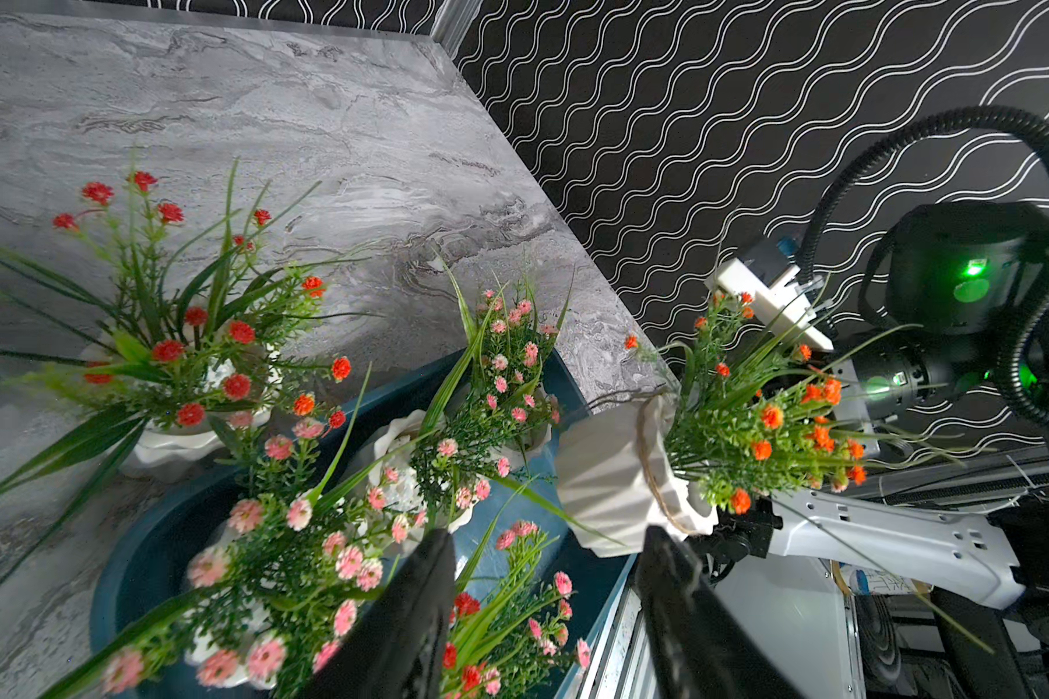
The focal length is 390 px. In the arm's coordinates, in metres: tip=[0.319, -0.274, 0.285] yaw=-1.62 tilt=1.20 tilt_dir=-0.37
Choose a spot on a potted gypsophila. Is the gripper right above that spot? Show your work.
Potted gypsophila: at (183, 360)
Going straight down, the gripper lands at: (384, 588)
Error right in the picture ≈ -0.100 m
Error up in the picture ≈ 0.073 m
Picture right, in the arm's axes = (cos(yaw), sin(yaw)) = (cos(-1.62), sin(-1.62)) = (-0.049, -0.999)
Picture up, in the arm's axes = (-sin(yaw), cos(yaw)) = (0.999, -0.049)
Move = error right * picture right + error up * picture up = -0.100 * (-0.049, -0.999) + 0.073 * (0.999, -0.049) = (0.078, 0.096) m
Goal = tip + move = (0.319, -0.274) + (0.078, 0.096) = (0.397, -0.178) m
Length of the move = sqrt(0.078^2 + 0.096^2) = 0.124 m
Lined up (within 0.02 m)? 0.124 >= 0.02, so no
